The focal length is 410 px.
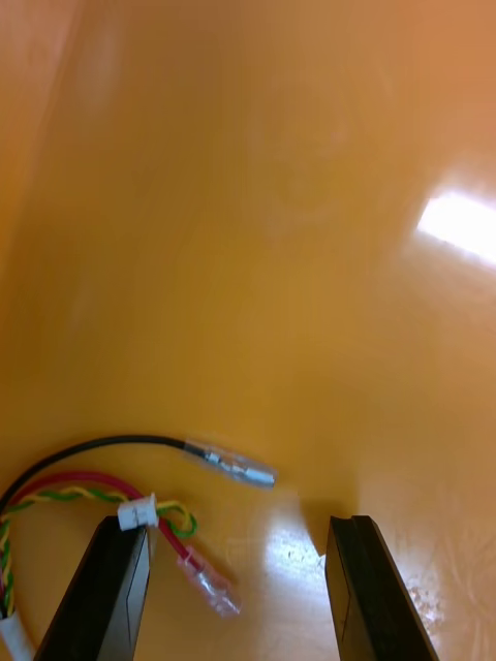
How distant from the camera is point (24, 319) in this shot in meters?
0.088

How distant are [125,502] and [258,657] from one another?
0.063m

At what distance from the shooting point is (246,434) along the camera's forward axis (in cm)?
9.6

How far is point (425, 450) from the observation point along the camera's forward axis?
0.100m

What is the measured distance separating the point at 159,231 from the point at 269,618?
0.103m

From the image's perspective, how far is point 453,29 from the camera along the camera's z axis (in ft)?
0.262

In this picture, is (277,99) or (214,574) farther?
(214,574)

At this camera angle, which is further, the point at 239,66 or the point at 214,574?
the point at 214,574

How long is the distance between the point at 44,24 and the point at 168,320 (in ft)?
0.202

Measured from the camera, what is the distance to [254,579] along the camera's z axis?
0.105 meters

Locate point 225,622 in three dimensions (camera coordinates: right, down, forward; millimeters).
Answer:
(-4, 78, 108)

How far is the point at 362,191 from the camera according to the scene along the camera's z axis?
0.086m

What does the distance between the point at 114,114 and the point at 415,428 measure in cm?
9.7

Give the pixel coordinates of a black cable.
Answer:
(124, 439)

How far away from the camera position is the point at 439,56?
8.1cm

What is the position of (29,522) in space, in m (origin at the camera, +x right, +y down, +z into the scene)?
(-0.051, 0.047, 0.099)

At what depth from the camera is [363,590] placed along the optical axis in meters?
0.078
